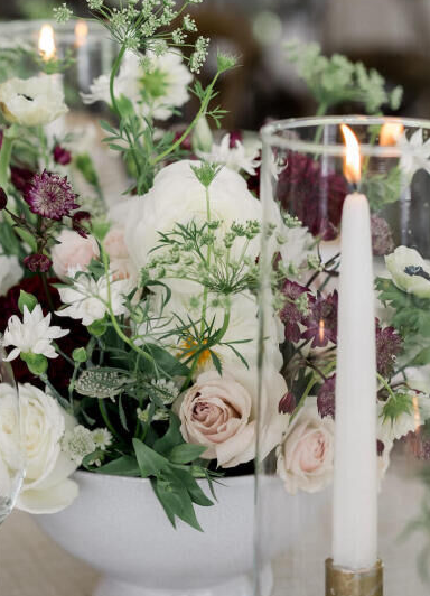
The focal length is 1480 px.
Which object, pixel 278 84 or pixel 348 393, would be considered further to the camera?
pixel 278 84

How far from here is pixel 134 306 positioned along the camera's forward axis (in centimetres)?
77

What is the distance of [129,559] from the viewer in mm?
809

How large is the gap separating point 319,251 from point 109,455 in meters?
0.21

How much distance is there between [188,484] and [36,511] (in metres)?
0.08

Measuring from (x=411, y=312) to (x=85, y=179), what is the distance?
389 millimetres

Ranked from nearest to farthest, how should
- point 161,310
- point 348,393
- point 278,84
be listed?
point 348,393 < point 161,310 < point 278,84

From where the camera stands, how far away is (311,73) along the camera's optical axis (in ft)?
3.19

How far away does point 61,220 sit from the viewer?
0.81 metres

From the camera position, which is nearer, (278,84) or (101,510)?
(101,510)

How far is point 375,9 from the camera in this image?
4.98m

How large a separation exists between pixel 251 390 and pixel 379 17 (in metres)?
4.37

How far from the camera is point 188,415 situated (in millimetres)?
751

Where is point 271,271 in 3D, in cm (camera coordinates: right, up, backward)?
(2, 1, -65)

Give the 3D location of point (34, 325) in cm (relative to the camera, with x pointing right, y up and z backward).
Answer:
(-9, -1, -75)

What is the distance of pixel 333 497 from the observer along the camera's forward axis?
64cm

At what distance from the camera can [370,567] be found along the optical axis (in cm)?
65

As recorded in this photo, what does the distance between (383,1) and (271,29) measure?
75cm

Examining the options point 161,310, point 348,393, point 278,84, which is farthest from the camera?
point 278,84

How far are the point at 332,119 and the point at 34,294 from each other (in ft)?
0.73

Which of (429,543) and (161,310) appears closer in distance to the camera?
(429,543)

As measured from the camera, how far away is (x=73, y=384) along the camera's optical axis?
756mm

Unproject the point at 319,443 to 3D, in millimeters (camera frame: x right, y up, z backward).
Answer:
(47, -65, -664)
